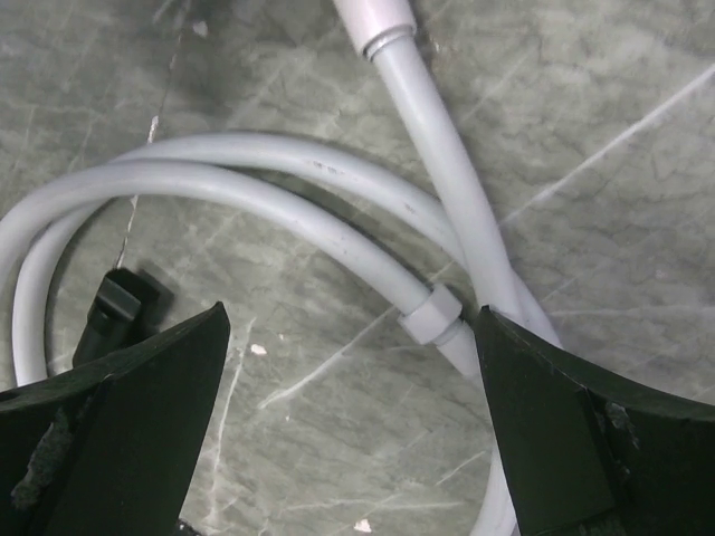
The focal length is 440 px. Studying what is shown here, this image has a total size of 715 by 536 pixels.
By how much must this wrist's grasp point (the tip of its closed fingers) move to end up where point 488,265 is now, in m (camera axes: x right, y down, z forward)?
(0.044, -0.019, -0.011)

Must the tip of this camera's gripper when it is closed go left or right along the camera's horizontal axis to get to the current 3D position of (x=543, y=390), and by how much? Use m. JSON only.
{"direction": "right", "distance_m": 0.043}

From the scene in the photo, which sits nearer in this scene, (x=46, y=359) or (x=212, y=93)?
(x=212, y=93)

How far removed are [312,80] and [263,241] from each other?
7.1 centimetres

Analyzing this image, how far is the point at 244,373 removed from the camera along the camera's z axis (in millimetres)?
219

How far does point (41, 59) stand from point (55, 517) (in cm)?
21.4

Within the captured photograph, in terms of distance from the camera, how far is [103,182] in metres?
0.183

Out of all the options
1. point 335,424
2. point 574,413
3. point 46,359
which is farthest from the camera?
point 46,359

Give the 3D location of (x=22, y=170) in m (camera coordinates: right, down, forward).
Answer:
(-0.176, -0.049, 0.223)

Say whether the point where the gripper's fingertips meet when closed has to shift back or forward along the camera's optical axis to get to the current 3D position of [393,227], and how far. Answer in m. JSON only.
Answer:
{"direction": "forward", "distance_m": 0.030}

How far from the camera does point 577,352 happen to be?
6.81 inches

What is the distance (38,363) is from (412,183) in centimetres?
23.0

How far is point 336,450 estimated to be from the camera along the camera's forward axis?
0.216m

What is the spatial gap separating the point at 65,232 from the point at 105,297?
42 mm

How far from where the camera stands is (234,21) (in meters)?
0.175

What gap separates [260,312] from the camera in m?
0.207

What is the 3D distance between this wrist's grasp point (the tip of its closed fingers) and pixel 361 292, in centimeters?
4.2

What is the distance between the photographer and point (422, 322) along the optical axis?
0.164 metres

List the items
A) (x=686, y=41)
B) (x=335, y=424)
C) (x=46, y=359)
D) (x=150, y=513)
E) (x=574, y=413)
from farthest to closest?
(x=46, y=359)
(x=335, y=424)
(x=686, y=41)
(x=150, y=513)
(x=574, y=413)

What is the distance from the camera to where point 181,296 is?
0.711ft

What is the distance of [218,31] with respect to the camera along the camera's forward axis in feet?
0.582

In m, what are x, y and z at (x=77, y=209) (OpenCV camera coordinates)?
(-0.134, -0.026, 0.202)

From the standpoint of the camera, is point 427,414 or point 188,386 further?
point 427,414

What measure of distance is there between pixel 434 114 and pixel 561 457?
97 millimetres

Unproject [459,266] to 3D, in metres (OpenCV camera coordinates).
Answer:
(0.038, 0.000, 0.177)

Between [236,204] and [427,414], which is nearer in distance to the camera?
[236,204]
